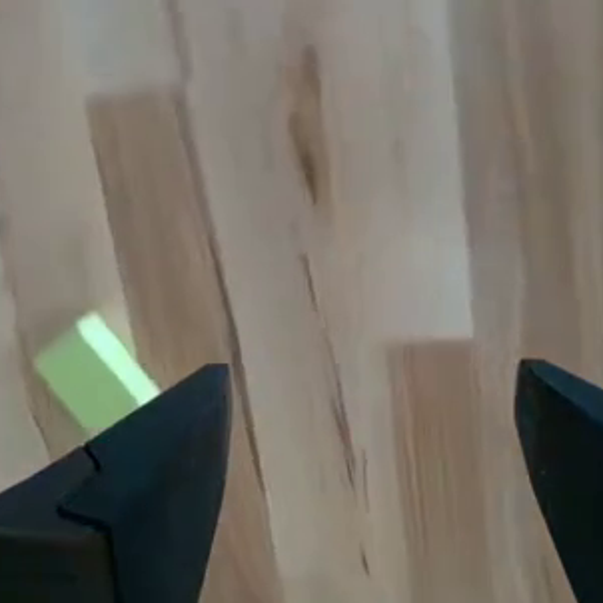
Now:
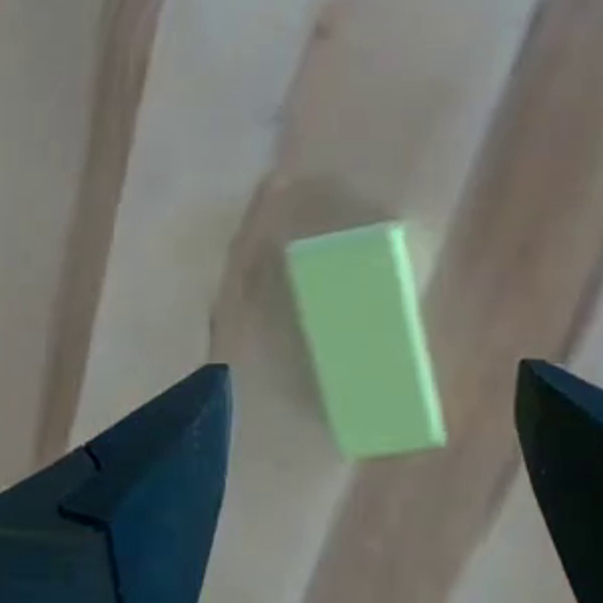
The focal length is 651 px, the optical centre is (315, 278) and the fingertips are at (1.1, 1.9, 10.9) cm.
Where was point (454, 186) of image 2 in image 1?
[114, 277]
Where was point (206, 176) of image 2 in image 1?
out of view
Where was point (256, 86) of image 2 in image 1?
out of view
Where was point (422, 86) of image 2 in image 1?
[66, 231]
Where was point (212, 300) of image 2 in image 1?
[28, 408]
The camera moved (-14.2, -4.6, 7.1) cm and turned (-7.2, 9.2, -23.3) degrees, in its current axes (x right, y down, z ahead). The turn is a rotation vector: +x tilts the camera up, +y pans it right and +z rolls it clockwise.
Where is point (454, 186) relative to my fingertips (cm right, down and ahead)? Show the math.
Match in image 1: (114, 277)
Lens distortion: small
Without the rotation = (114, 277) rotated by (7.2, -9.2, 23.3) degrees = (27, 86)
Shift in x = 27 - 454 = -427 px
Pixels from centre = 27 - 315 = -288 px
Depth = (focal length * move right - pixels from centre * move ahead) / shift = (651 * (-14.2) - (-288) * 7.1) / (-427) = (-9244.2 - (-2044.8)) / (-427) = -7199.4 / (-427) = 16.9 cm
Right of the camera = (x - centre x) * depth / focal length = (454 - 315) * 16.9 / 651 = 3.6 cm
Down from the camera = (y - centre y) * depth / focal length = (186 - 278) * 16.9 / 651 = -2.4 cm
From the fingertips = (right, down, depth) - fingertips = (3.6, -2.4, 16.9) - (1.1, 1.9, 10.9) = (2.5, -4.3, 6.0) cm
Would the fingertips close on that exact spot? no
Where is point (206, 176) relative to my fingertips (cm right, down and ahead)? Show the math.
Match in image 1: out of view, so can't triangulate
Estimated depth ~ 17.4 cm
Right of the camera = (x - centre x) * depth / focal length = (206 - 315) * 17.4 / 651 = -2.9 cm
Down from the camera = (y - centre y) * depth / focal length = (176 - 278) * 17.4 / 651 = -2.7 cm
From the fingertips = (right, down, depth) - fingertips = (-2.9, -2.7, 17.4) - (1.1, 1.9, 10.9) = (-4.0, -4.6, 6.5) cm
Would the fingertips close on that exact spot? no
